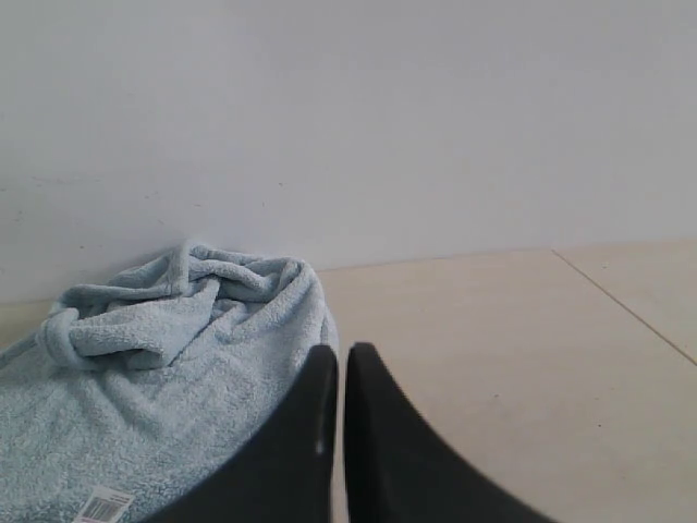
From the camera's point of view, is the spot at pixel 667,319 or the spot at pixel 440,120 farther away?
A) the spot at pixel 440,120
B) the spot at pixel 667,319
A
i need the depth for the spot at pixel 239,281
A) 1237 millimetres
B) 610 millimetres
B
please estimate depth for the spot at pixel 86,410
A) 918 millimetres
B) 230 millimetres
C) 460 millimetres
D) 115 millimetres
C
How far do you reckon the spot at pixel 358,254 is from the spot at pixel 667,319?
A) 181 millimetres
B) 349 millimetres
B
